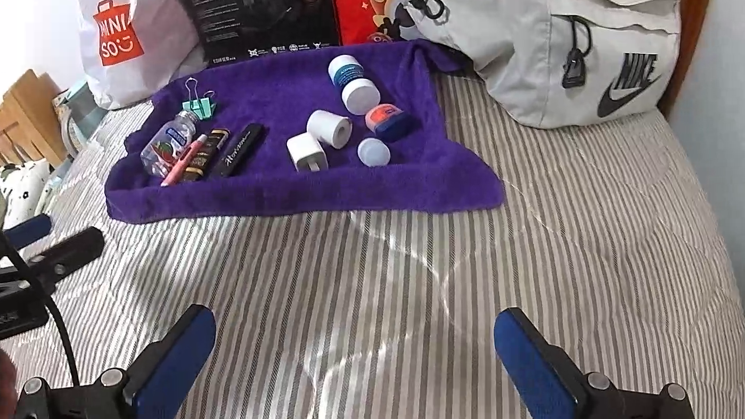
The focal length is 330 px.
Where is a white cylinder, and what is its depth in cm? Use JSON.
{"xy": [332, 129], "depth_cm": 27.6}
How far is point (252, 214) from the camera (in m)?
0.265
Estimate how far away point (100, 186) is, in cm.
33.6
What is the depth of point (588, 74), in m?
0.223
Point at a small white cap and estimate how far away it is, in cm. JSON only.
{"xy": [362, 96], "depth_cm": 30.2}
